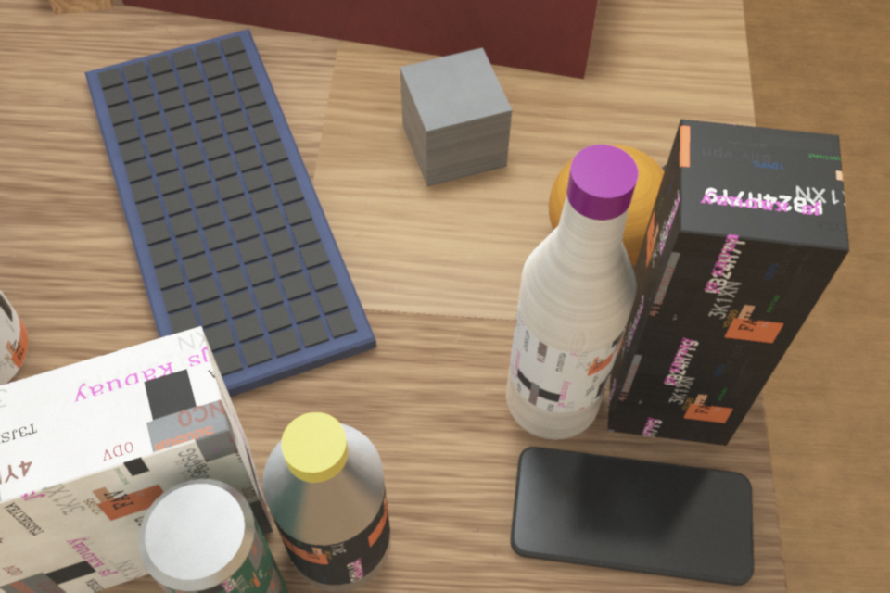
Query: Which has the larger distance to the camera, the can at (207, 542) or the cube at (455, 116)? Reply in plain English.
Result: It's the cube.
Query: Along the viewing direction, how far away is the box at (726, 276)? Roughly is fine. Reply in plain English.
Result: The box at (726, 276) sits about 470 millimeters away.
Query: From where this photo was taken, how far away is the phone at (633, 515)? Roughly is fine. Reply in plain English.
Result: 596 millimeters from the camera.
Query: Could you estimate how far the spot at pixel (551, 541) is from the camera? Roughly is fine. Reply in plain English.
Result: The camera is 587 millimeters from the spot at pixel (551, 541).
